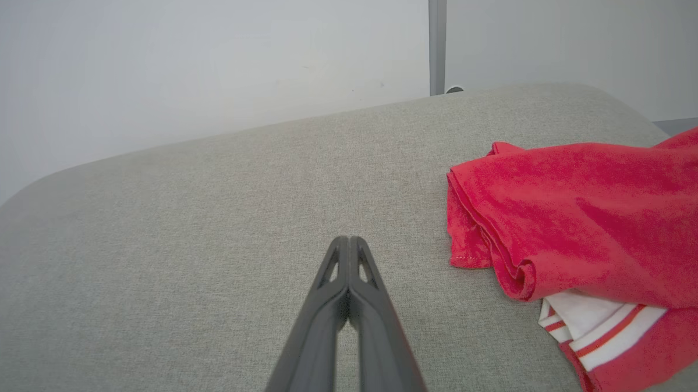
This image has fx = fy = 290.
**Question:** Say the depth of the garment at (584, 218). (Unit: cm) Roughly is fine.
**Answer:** ~19 cm

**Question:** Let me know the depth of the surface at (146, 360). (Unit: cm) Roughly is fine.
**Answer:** ~22 cm

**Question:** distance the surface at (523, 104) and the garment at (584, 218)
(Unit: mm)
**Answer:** ~239 mm

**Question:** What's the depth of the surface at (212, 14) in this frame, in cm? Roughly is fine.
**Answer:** ~54 cm

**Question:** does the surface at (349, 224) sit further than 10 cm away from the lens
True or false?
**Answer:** true

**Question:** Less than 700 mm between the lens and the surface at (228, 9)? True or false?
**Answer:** true

